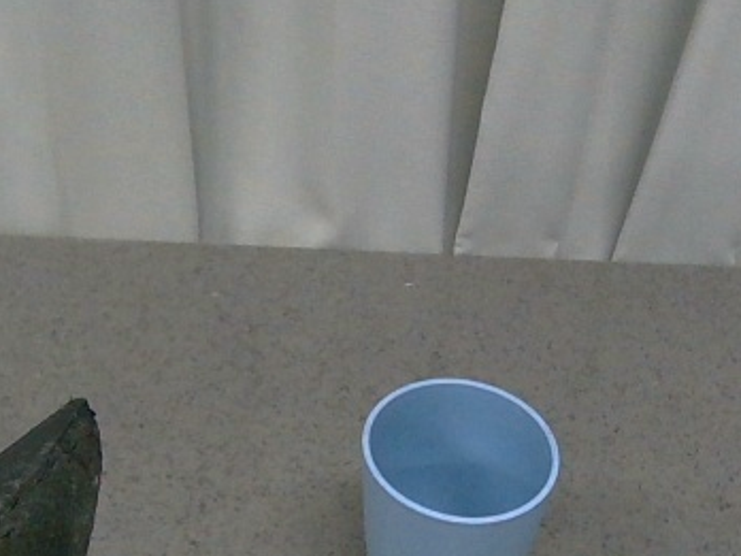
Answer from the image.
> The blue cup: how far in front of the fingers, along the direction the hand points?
About 0.219 meters.
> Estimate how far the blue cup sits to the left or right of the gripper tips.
Right by 0.031 meters.
